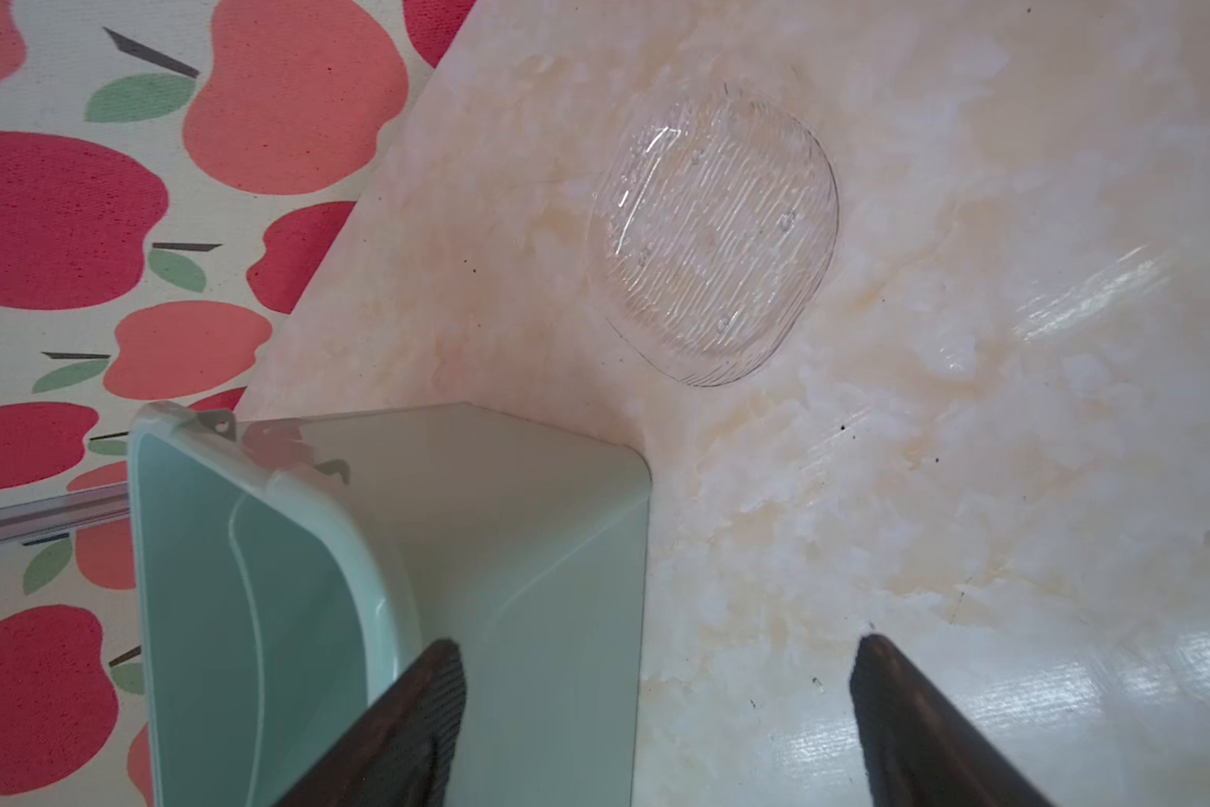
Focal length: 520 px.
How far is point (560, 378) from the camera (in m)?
0.369
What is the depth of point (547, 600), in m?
0.242
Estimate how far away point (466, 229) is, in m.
0.409
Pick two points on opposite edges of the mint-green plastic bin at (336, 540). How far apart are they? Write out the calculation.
Actual size: about 28.9 cm
Edge pixels: (143, 629), (640, 629)
Apparent size = 640 - 143 = 497 px
